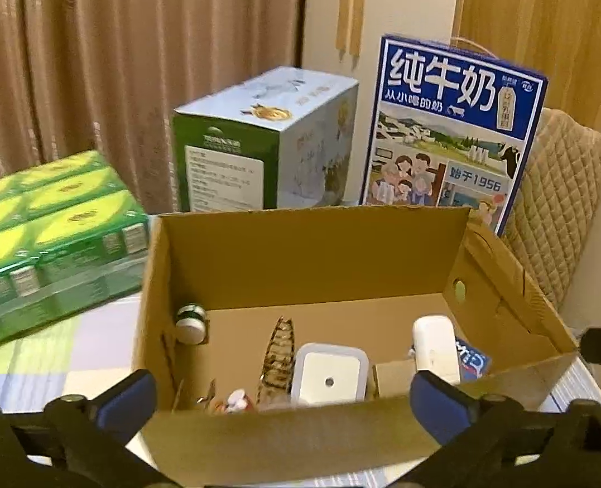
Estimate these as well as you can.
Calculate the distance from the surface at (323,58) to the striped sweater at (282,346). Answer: The camera can't see the striped sweater from here.
In this picture, how far from the camera is the blue packet at (471,360)? Answer: 14.9 inches
At which pixel can you see a green-and-blue milk case, and how far away, in inches? Answer: (262,153), 15.3 inches
Where in the image do you see a small green-and-white jar, and how far from the camera (in inches)? Answer: (191,322), 15.7 inches
